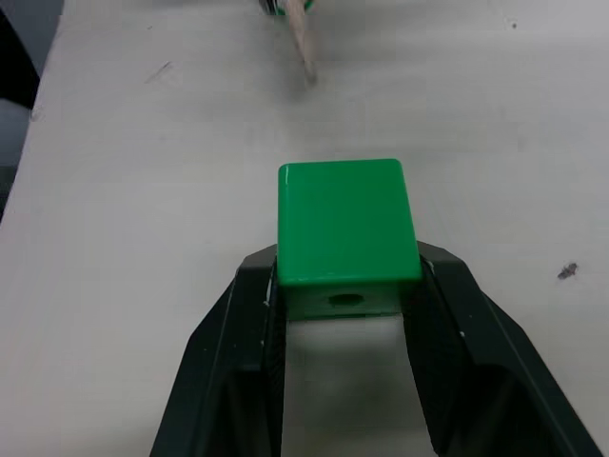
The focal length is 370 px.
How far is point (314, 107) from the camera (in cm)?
12.3
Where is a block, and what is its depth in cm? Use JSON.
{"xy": [347, 252], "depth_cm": 7.3}
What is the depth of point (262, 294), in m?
0.07
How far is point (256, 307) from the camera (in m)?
0.06
